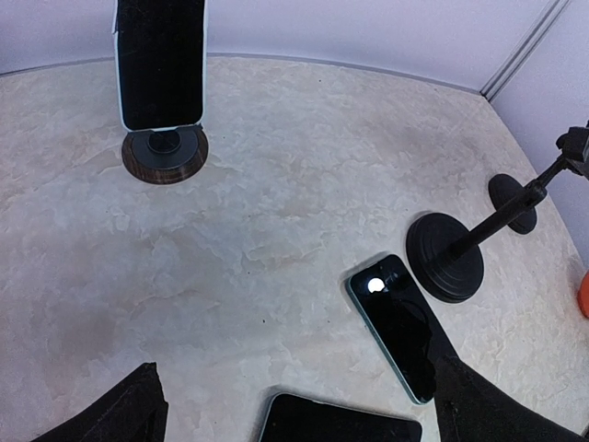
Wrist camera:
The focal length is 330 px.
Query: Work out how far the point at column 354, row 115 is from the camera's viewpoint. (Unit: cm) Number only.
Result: 44.4
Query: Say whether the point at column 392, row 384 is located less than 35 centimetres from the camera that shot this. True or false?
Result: True
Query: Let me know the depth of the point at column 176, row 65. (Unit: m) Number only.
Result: 0.229
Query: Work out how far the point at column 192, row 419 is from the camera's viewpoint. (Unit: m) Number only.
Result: 0.207
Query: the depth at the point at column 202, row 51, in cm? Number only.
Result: 23.0
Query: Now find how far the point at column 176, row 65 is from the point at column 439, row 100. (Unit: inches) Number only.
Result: 20.2
